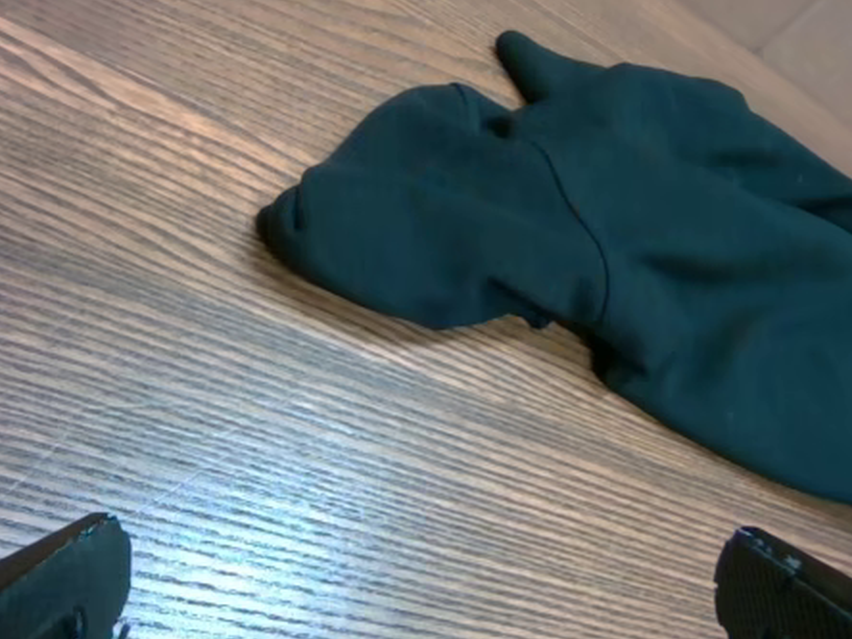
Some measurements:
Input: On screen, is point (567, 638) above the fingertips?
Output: no
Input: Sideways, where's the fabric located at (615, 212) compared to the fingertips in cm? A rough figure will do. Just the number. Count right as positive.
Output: 7
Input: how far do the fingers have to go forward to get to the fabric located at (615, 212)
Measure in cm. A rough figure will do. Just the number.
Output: 16
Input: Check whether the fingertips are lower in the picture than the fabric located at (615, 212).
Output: yes
